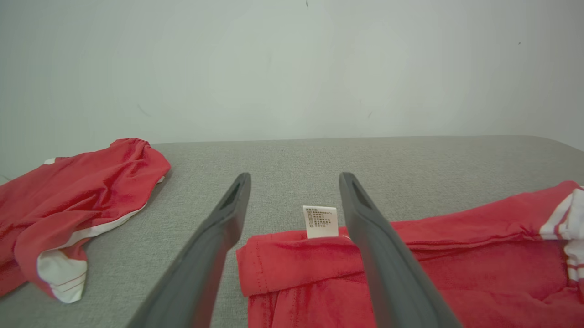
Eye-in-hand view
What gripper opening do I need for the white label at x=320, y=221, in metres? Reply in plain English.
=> The real-world width of the white label at x=320, y=221 is close to 0.025 metres.
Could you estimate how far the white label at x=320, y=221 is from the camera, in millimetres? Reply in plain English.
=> In camera coordinates, the white label at x=320, y=221 has a depth of 174 millimetres.
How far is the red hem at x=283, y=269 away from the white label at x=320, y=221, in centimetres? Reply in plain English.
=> In the real scene, the red hem at x=283, y=269 and the white label at x=320, y=221 are separated by 4.5 centimetres, point to point.
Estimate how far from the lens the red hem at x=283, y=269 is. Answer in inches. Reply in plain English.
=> The camera is separated from the red hem at x=283, y=269 by 6.5 inches.
